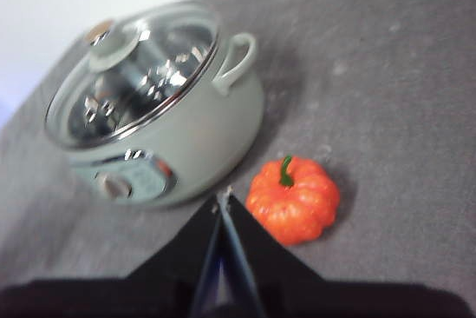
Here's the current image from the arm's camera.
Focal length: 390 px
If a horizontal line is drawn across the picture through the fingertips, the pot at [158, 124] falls above it.
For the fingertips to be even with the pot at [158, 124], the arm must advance 231 mm.
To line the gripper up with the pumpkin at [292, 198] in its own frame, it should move 62 mm right and 106 mm down.
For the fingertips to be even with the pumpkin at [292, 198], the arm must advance 177 mm.
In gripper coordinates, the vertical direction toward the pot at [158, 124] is down.
